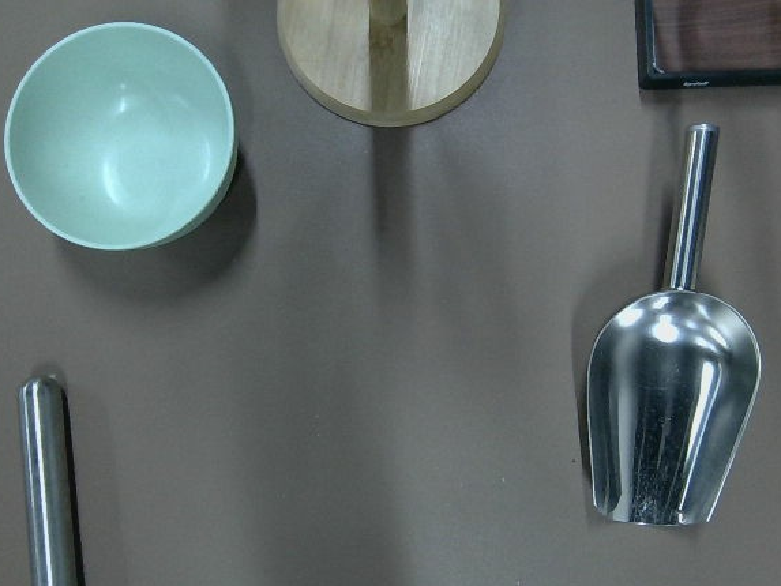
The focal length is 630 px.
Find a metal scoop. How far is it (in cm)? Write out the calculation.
Pixel: (672, 375)
Opposite edges: (620, 312), (756, 346)
Size in pixels = √((756 − 620)² + (346 − 312)²) = 140 px
Actual size ≈ 7.7 cm
Depth = focal length × actual size / size in pixels = 630 × 7.7 / 140 = 34.6 cm
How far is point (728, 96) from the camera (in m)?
0.406
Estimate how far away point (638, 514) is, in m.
0.380
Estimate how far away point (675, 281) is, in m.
0.360
